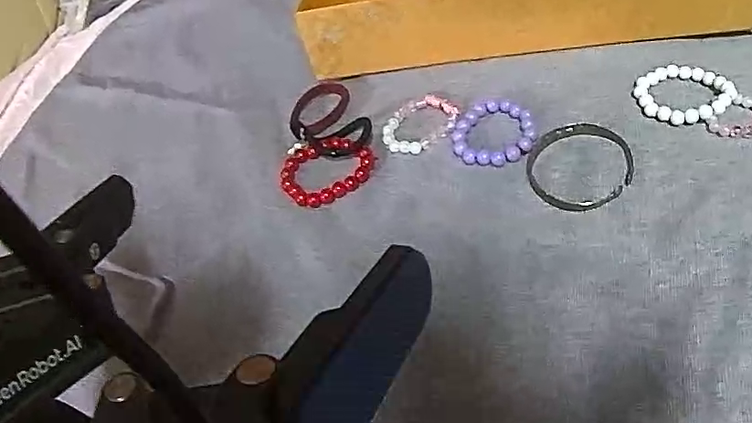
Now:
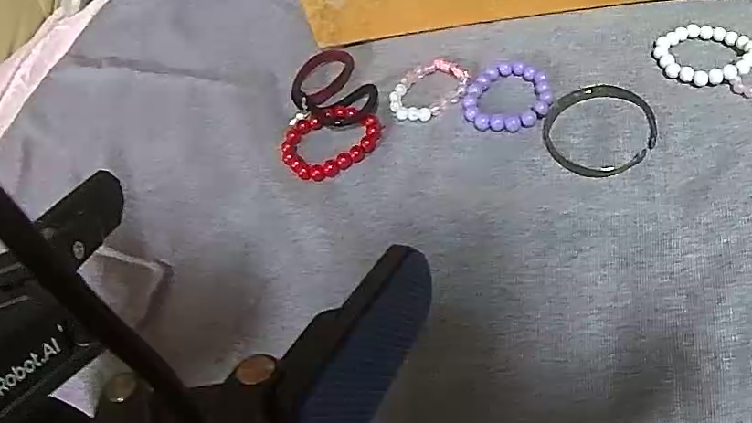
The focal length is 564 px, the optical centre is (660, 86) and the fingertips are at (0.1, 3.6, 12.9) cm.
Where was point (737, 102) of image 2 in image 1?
[712, 141]
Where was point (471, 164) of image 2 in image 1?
[459, 196]
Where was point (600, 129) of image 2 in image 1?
[580, 166]
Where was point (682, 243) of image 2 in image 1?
[654, 274]
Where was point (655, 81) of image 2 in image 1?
[634, 120]
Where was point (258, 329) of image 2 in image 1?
[258, 343]
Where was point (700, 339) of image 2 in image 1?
[670, 364]
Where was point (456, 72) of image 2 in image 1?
[446, 108]
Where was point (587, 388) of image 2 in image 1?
[567, 409]
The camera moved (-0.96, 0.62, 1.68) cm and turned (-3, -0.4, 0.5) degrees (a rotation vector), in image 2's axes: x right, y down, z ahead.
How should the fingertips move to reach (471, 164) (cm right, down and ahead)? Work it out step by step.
In image 1: (459, 196)
Lens distortion: small
With the camera's turn undone = (459, 196) rotated by (3, 0.4, -0.5) degrees = (466, 167)
Disparity in x = 466 - 471 = -5 px, too small to triangulate
Depth ~ 30.1 cm
Right of the camera ~ -10.6 cm
Down from the camera ~ 4.4 cm
Offset = (right, down, depth) - fingertips = (-10.6, 4.4, 30.1) - (0.1, 3.6, 12.9) = (-10.7, 0.8, 17.2) cm
Would closing now pinch that exact spot? no
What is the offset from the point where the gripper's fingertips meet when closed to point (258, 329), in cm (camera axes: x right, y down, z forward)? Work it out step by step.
In image 1: (258, 343)
Lens distortion: too large to triangulate
Depth ~ 21.3 cm
Right of the camera ~ -20.6 cm
Down from the camera ~ 12.4 cm
Offset = (right, down, depth) - fingertips = (-20.6, 12.4, 21.3) - (0.1, 3.6, 12.9) = (-20.7, 8.8, 8.4) cm
Would closing now pinch that exact spot? no
